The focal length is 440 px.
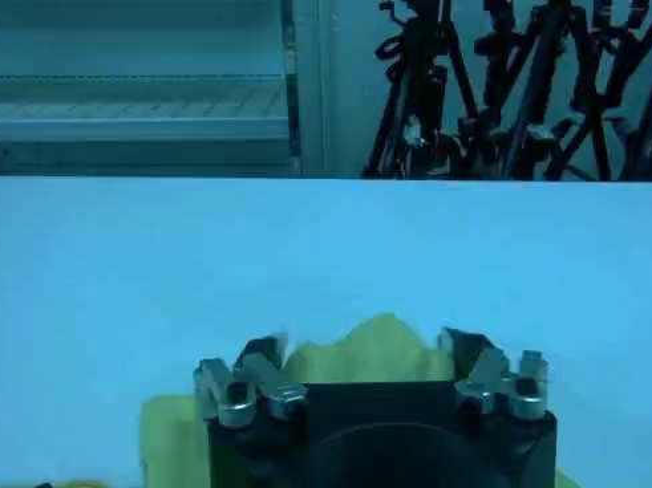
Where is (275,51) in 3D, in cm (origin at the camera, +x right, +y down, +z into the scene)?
(-12.4, -48.0, 111.4)

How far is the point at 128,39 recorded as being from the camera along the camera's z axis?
112.4cm

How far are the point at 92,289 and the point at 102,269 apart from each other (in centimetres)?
2.4

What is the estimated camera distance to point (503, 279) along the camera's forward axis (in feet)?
0.936

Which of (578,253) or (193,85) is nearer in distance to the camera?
(578,253)

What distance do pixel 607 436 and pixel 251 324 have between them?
0.186m

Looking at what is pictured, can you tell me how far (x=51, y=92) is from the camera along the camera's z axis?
1072 millimetres

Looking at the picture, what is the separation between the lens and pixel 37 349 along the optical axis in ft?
0.812

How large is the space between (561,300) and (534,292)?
16mm

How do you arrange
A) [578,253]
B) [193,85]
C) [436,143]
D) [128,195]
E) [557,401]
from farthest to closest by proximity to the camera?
[193,85], [436,143], [128,195], [578,253], [557,401]

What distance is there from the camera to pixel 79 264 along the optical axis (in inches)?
12.75

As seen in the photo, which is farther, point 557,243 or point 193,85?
point 193,85

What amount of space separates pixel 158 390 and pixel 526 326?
0.653 ft

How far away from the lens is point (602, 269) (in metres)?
0.290

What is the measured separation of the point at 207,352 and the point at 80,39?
118.5 cm

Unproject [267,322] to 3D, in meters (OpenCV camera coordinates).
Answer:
(-0.033, 0.046, 0.258)

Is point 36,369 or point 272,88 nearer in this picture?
point 36,369

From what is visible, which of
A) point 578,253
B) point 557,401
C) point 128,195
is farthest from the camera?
point 128,195

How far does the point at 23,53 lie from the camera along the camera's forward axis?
1.153 meters

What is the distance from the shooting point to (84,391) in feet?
0.721

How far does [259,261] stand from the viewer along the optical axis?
31.7 centimetres

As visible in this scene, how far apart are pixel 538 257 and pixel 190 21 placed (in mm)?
1073

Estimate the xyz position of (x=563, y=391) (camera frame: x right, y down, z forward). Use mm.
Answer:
(115, 71, 202)
